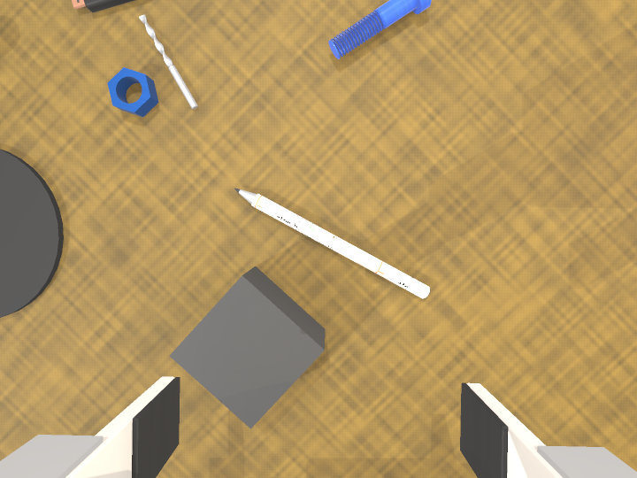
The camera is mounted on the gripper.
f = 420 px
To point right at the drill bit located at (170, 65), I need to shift 0.076 m left and 0.145 m up.
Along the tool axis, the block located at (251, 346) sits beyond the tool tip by 0.046 m.
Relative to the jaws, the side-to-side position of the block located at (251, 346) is 0.031 m left.
